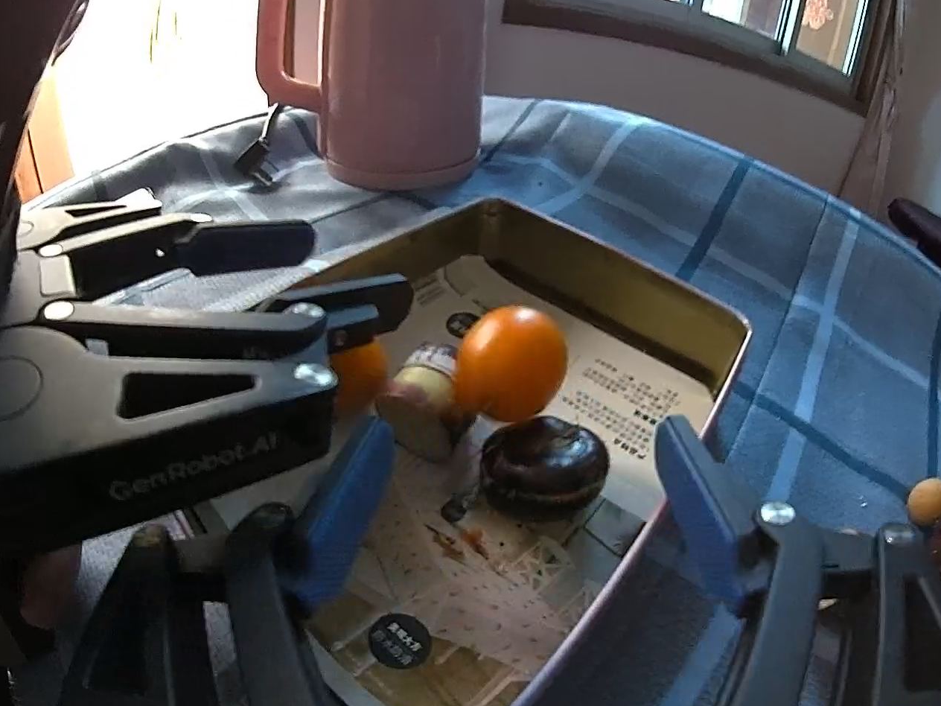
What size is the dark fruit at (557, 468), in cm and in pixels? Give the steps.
Real size ≈ 4.0 cm
Opposite edges: (480, 468), (607, 468)
Size in pixels = 607 − 480 = 127 px
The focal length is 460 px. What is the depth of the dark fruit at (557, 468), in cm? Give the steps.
Distance = focal length × real size / size in pixels = 460 × 4.0 / 127 = 14.5 cm
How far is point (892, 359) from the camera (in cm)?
23.4
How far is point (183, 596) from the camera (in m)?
0.052
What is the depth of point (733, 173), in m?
0.331
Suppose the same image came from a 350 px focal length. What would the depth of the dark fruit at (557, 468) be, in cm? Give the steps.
Distance = focal length × real size / size in pixels = 350 × 4.0 / 127 = 11.0 cm
